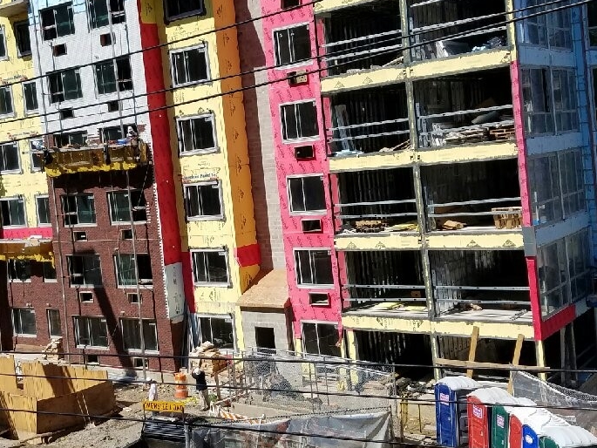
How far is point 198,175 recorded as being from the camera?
1376 inches

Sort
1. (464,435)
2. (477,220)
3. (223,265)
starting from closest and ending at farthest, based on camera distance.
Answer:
(464,435), (477,220), (223,265)

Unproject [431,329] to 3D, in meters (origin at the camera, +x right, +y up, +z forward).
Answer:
(4.47, -3.55, 27.93)

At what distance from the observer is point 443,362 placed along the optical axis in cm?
2744

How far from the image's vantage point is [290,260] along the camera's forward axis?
33.0 m

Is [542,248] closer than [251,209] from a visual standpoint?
Yes

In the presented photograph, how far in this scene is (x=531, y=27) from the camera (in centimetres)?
2706

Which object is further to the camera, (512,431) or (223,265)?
(223,265)

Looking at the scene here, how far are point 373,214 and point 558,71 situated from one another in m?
8.34

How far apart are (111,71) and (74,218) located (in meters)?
7.48

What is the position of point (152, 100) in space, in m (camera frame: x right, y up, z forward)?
(-6.40, 5.43, 34.38)

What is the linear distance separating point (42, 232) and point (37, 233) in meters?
0.39

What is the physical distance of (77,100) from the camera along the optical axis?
3645cm

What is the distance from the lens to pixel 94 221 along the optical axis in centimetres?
3701

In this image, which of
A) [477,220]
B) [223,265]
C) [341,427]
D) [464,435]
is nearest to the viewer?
[341,427]

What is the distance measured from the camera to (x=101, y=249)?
36.9 m

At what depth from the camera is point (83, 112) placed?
36.4 meters

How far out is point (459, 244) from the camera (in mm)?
27216

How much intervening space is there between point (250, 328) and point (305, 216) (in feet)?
17.9

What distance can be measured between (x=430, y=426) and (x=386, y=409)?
20.3ft

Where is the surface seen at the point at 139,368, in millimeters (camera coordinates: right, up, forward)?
(-7415, -6708, 36658)

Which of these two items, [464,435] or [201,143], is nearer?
[464,435]

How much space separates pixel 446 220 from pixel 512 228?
2.51 meters
